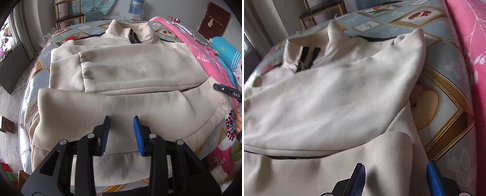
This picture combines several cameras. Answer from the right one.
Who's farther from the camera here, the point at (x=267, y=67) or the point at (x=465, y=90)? The point at (x=267, y=67), by depth.
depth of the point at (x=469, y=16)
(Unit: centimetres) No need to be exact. Roughly 30 cm from the viewpoint.
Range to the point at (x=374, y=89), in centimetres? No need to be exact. It's roughly 20 cm from the lens.
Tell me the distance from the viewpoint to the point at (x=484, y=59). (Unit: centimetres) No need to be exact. About 20 cm from the camera.
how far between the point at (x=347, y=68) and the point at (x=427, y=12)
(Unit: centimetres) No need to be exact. The distance is about 27 cm.
